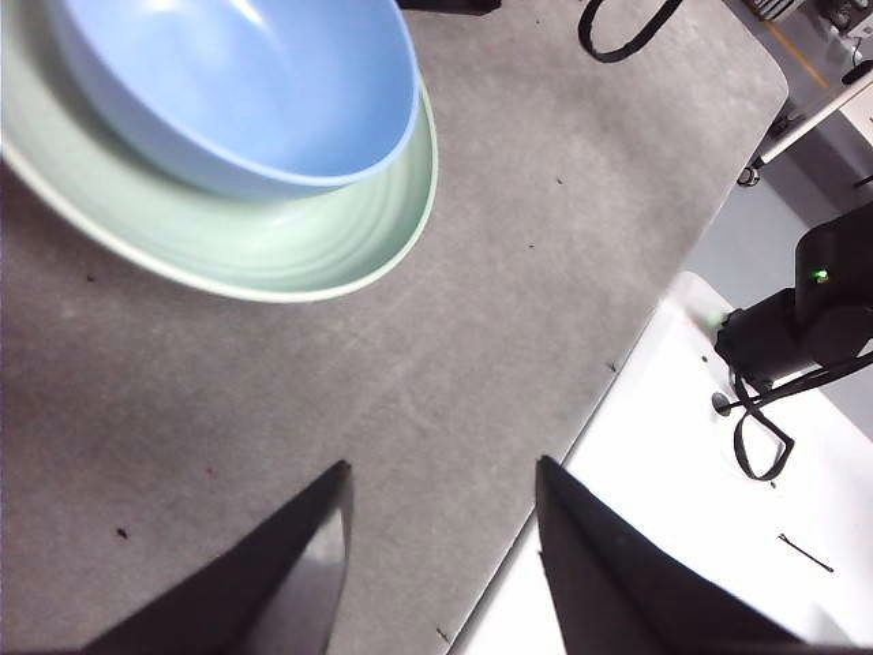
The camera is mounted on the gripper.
Question: Which side of the frame, left or right, holds the green plate at (272,247)?
Answer: left

Question: If this image were split down the middle into two tiles, which tile would lack the part of the green plate at (272,247), left or right?
Answer: right

